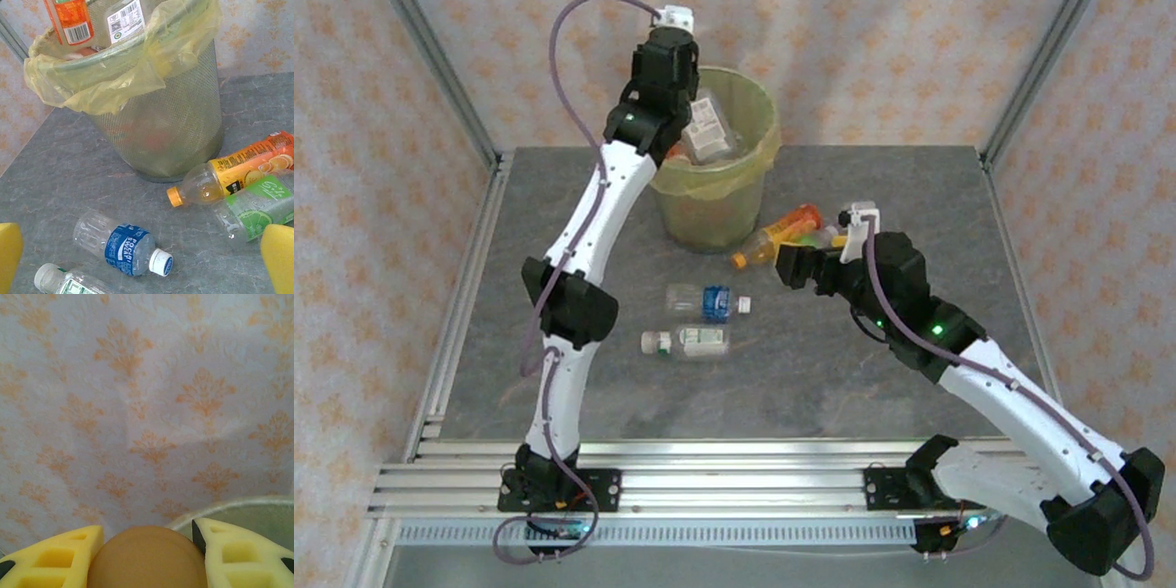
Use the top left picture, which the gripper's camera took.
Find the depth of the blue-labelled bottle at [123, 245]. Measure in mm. About 337 mm.
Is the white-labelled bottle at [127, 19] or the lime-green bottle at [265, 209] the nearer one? The closer one is the lime-green bottle.
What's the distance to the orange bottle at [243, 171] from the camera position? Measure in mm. 352 mm, roughly.
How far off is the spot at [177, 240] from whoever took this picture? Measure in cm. I'd say 37.7 cm.
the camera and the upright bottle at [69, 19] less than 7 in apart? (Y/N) N
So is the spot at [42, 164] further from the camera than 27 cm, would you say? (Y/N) Y
